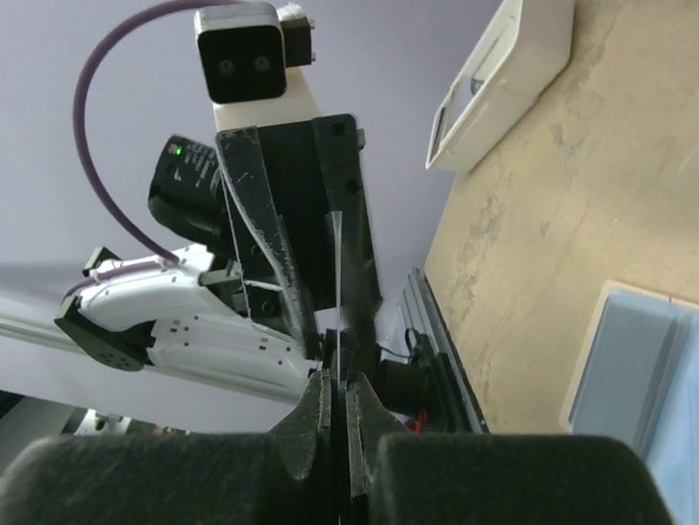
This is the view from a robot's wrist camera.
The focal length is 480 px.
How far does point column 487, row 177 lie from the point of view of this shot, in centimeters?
60.8 cm

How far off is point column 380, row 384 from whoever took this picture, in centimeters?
57.0 cm

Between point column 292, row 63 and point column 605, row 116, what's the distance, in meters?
0.267 m

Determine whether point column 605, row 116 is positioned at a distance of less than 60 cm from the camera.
yes

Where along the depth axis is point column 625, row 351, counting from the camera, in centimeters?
28.2 cm

